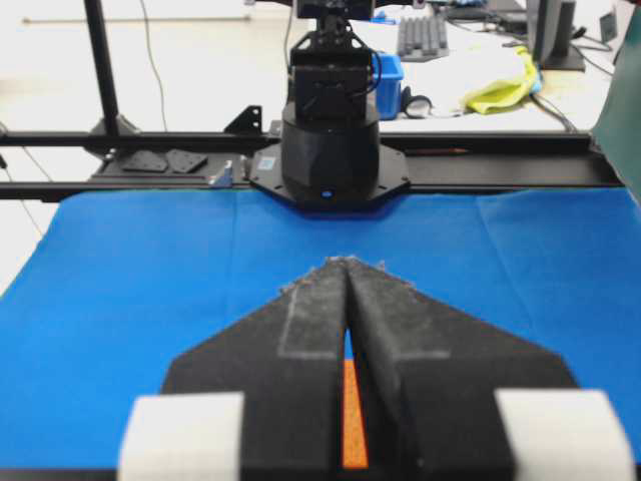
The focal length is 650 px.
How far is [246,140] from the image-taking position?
0.79 m

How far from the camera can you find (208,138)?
79.0 centimetres

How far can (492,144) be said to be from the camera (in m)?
0.78

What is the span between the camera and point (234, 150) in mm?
794

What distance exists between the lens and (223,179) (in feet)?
2.32
